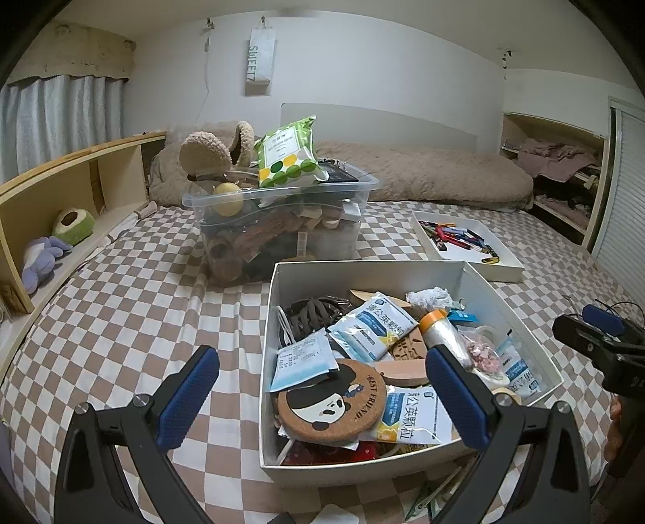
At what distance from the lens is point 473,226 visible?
74.7 cm

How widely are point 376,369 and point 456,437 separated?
11.2 cm

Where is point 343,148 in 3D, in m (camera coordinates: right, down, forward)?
(0.102, -0.564, 0.992)

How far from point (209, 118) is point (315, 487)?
1350 millimetres

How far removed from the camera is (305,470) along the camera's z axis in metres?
0.123

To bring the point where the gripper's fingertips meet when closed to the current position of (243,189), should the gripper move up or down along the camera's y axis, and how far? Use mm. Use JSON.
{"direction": "up", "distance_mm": 181}

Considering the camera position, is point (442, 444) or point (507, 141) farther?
point (507, 141)

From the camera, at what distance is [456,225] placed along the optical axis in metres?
0.755

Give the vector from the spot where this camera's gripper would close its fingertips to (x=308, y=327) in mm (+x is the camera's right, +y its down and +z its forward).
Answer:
(-14, 30, 176)

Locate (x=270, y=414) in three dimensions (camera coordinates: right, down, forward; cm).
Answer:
(-4.1, 11.5, 18.0)

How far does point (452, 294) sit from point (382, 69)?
1.197m

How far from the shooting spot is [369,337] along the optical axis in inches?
10.40

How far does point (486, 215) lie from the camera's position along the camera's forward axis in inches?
36.48

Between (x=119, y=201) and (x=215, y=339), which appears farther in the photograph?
(x=119, y=201)

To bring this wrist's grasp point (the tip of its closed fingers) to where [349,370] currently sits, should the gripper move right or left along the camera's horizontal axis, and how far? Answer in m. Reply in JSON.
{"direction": "right", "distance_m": 0.028}

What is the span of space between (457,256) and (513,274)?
6.70 inches

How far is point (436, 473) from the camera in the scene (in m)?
0.184

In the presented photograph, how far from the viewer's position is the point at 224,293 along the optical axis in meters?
0.458

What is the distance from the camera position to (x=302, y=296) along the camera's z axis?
362mm

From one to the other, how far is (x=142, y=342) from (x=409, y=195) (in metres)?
1.009

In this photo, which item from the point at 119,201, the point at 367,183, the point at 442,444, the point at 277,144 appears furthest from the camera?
the point at 119,201

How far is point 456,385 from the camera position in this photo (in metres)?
0.077

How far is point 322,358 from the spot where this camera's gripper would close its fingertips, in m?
0.106

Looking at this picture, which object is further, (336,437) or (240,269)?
(240,269)

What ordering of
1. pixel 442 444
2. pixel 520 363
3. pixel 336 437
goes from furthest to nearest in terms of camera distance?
1. pixel 520 363
2. pixel 336 437
3. pixel 442 444

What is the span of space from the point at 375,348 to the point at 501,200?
117.5 centimetres

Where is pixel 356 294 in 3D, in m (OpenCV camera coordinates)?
(0.053, 0.027, 0.355)
